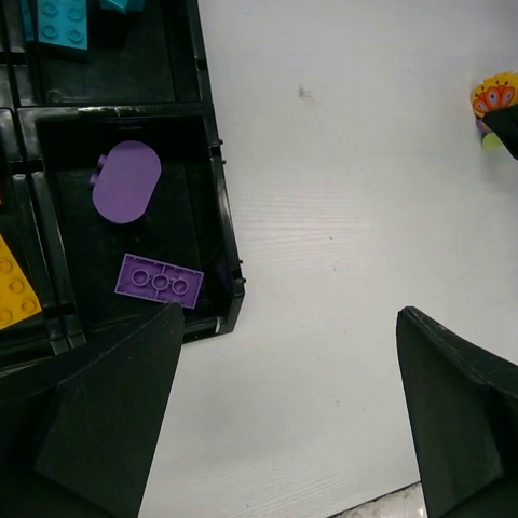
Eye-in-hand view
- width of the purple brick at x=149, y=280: 0.031 m
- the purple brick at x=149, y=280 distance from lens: 0.336 m
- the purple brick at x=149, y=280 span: 0.062 m
